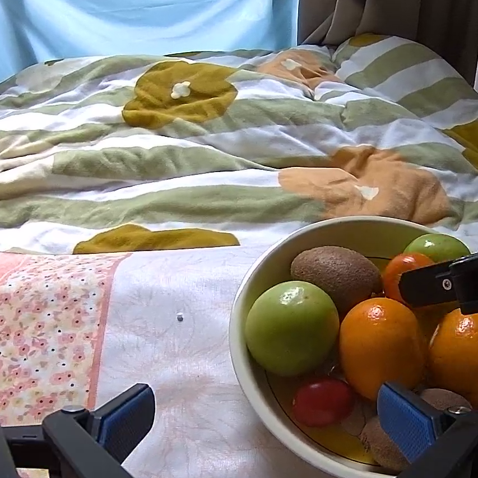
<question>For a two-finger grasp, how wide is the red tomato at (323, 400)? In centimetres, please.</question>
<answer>~3.6 centimetres</answer>
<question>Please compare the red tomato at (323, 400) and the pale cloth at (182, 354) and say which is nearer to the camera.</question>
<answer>the red tomato</answer>
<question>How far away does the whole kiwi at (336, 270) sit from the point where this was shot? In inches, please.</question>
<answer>~10.2 inches</answer>
